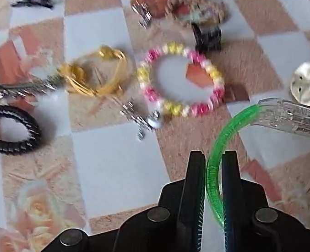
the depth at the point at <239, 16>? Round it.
28 cm, roughly.

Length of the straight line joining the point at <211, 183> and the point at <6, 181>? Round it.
approx 16 cm

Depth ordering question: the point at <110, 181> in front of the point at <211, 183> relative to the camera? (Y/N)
N.

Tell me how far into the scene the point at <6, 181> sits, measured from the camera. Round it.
Approximately 19 cm.

